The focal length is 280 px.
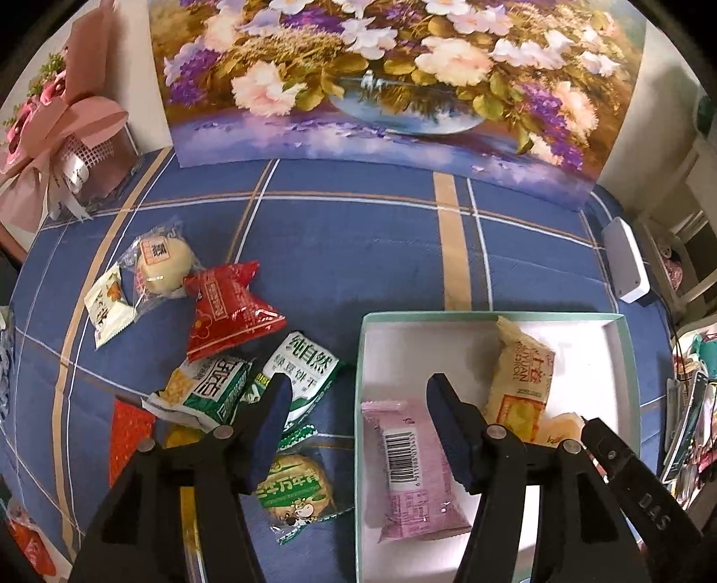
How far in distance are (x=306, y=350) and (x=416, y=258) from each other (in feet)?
0.43

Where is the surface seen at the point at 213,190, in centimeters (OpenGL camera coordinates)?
(-17.6, 14.3, -28.2)

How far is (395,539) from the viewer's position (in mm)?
132

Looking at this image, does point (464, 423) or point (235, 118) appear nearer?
point (464, 423)

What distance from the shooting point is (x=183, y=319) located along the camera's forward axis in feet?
0.71

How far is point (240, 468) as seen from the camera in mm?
63

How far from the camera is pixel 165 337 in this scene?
0.21 m

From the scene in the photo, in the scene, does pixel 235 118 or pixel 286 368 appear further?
pixel 235 118

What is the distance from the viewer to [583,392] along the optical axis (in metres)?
0.19

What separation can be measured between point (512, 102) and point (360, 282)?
0.27 metres

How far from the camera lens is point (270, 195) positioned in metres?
0.28

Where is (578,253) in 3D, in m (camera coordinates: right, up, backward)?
(0.282, 0.070, -0.263)

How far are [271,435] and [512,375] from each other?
0.16 metres

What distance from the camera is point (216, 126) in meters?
0.26

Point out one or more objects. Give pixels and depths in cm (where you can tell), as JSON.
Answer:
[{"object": "yellow packet", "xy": [520, 377], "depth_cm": 16.3}, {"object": "red bag", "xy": [229, 310], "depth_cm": 17.4}, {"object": "round cake", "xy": [294, 489], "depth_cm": 15.1}, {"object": "pink ribboned gift box", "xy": [67, 135]}, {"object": "pink packet", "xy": [408, 462], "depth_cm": 14.5}, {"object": "flower painting", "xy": [381, 81], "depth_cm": 21.3}]

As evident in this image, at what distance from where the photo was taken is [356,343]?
0.21 meters

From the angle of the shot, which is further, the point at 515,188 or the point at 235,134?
the point at 515,188

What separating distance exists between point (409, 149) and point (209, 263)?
0.828 ft
